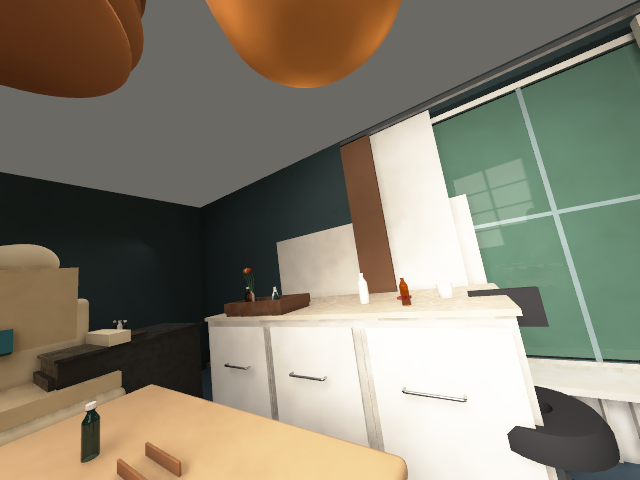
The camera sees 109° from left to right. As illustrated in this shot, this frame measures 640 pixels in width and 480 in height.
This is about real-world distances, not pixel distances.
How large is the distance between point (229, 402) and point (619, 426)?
253.8 centimetres

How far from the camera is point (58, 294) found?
6.139ft

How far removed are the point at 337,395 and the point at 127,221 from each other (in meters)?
3.643

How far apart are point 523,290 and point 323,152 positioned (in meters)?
2.359

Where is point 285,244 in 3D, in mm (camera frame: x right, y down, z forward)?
(-456, 59, 3008)

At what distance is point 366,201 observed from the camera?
2320 mm

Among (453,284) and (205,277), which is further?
(205,277)

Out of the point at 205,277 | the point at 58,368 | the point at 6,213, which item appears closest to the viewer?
the point at 58,368

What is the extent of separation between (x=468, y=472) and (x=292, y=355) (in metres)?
1.032

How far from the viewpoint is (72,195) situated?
2.842 m

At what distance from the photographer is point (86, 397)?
4.882 feet

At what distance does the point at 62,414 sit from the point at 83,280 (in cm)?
200.8

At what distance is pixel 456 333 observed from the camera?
1.055 meters

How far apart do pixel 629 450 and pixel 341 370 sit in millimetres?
1670

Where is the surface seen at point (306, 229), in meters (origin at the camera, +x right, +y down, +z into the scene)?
(-0.173, -0.134, 2.913)

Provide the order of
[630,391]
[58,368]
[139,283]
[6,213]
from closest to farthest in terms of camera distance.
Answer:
1. [630,391]
2. [58,368]
3. [6,213]
4. [139,283]

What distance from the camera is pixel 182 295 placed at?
12.104ft

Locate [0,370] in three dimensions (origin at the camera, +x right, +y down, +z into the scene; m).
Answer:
(-2.221, 0.907, 1.582)

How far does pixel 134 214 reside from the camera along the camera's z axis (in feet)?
11.001

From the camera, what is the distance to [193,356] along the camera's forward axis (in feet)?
7.014

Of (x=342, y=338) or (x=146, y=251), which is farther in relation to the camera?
(x=146, y=251)

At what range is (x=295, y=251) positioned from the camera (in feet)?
9.556

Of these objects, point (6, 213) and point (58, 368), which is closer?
point (58, 368)
